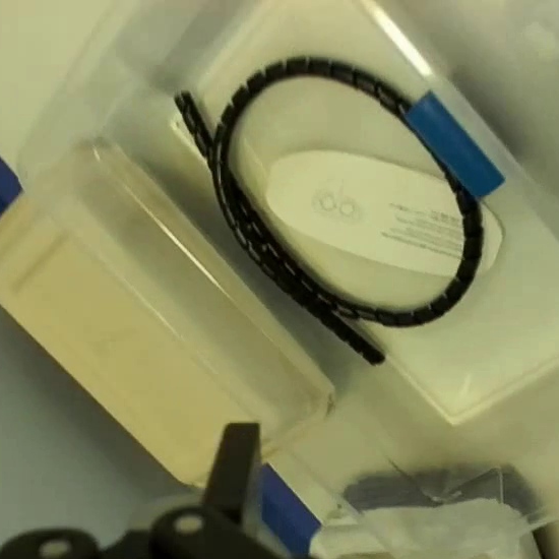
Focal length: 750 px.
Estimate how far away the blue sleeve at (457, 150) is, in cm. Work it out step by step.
True size: about 6.3 cm
Endpoints: (415, 102), (492, 190)
Size in the image = sqrt((492 - 415)^2 + (190 - 102)^2) = 117 px
Distance from the camera = focal length * true size / size in the image = 750 * 6.3 / 117 = 40.4 cm
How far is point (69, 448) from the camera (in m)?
0.593
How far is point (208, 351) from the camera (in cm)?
45.4
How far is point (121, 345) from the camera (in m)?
0.472
